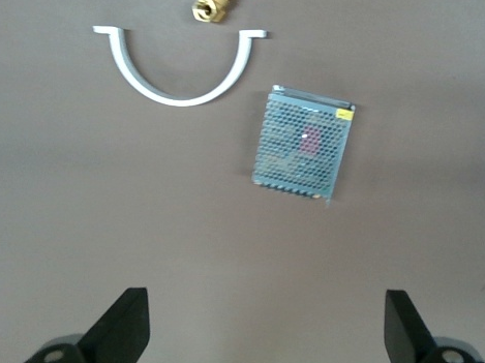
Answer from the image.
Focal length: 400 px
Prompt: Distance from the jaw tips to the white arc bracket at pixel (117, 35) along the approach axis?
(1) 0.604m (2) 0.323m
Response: (2)

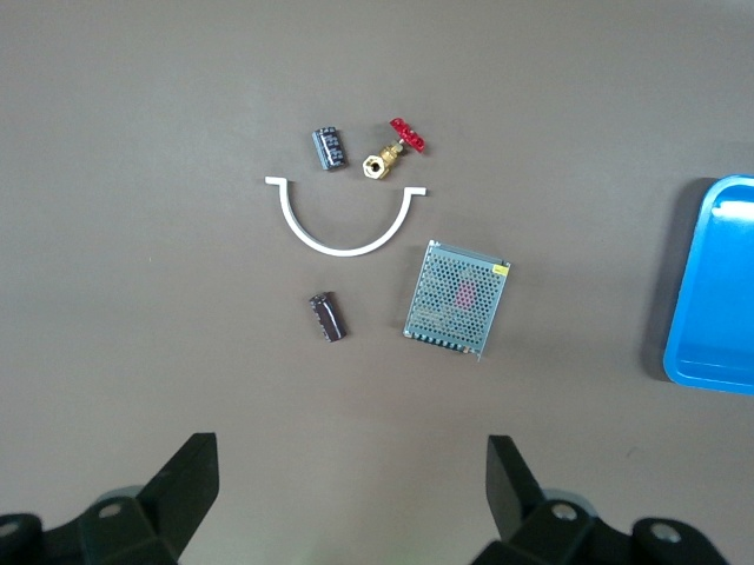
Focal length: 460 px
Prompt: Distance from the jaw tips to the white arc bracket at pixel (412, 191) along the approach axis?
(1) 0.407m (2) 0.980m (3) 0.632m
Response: (1)

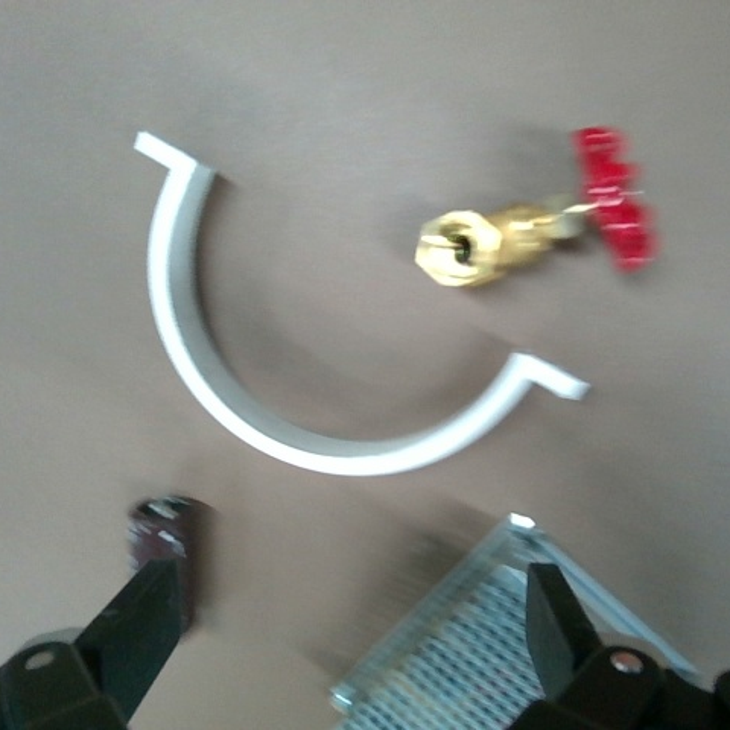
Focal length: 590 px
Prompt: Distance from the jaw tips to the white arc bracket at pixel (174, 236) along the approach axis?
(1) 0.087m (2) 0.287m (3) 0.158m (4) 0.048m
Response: (1)

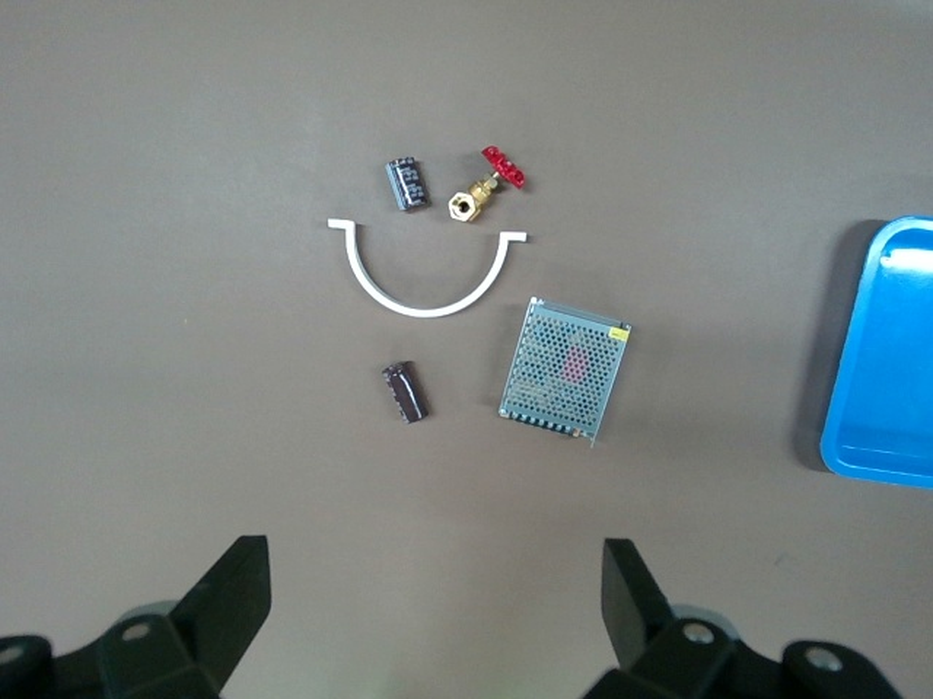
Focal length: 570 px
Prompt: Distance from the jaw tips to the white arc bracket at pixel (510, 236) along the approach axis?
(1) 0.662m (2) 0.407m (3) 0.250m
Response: (2)

